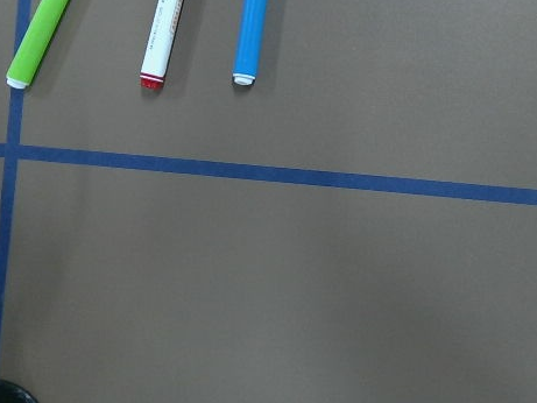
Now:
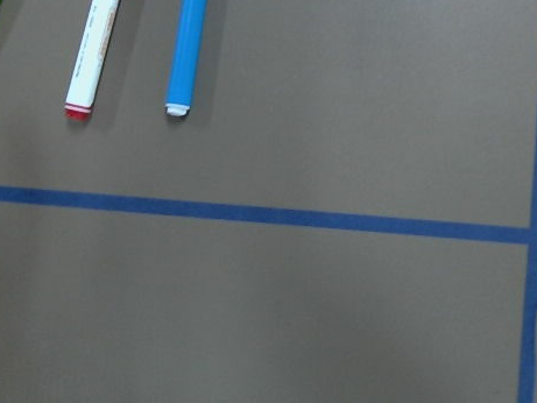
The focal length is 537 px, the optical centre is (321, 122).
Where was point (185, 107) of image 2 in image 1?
[251, 77]
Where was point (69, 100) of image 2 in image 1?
[144, 70]
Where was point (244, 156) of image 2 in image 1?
[306, 122]
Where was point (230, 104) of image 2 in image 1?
[293, 73]
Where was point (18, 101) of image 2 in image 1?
[96, 73]
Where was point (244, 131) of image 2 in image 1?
[306, 98]
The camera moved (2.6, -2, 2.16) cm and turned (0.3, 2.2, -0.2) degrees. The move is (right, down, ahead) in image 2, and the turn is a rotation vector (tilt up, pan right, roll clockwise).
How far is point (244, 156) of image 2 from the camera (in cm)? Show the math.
Same point in image 1: (306, 122)
Lens distortion: small
Corrected for the turn = (306, 122) rotated by (-0.3, -2.2, 0.2) degrees = (285, 125)
Shift in x = 285 - 244 = 41 px
Pixels from centre = 285 - 321 = -36 px
Depth = (focal length * move right - pixels from centre * move ahead) / shift = (537 * 2.6 - (-36) * 2.16) / 41 = (1396.2 - (-77.76)) / 41 = 1473.96 / 41 = 36.0 cm
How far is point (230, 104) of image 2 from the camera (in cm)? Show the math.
Same point in image 1: (293, 73)
Lens distortion: small
Corrected for the turn = (293, 73) rotated by (-0.3, -2.2, 0.2) degrees = (272, 76)
Shift in x = 272 - 230 = 42 px
Pixels from centre = 272 - 321 = -49 px
Depth = (focal length * move right - pixels from centre * move ahead) / shift = (537 * 2.6 - (-49) * 2.16) / 42 = (1396.2 - (-105.84)) / 42 = 1502.04 / 42 = 35.8 cm
